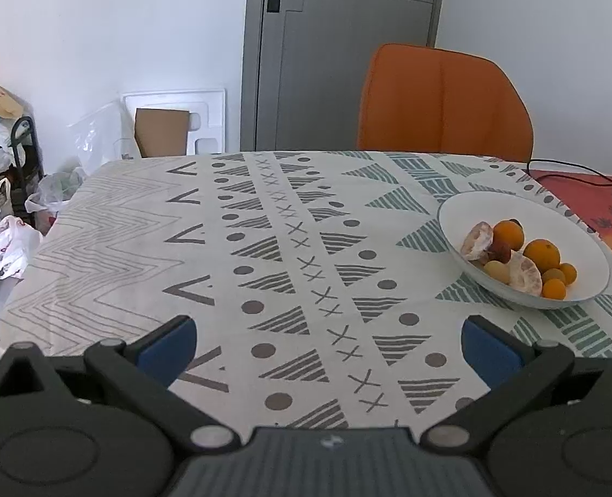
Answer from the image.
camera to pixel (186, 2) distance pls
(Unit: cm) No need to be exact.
~138 cm
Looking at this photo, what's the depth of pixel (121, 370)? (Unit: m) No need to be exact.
~0.08 m
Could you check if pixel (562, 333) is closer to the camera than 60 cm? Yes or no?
Yes
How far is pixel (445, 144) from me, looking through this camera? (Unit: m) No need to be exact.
~0.90 m
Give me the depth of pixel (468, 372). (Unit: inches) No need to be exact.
~11 in
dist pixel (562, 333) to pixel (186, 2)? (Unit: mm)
~1680 mm
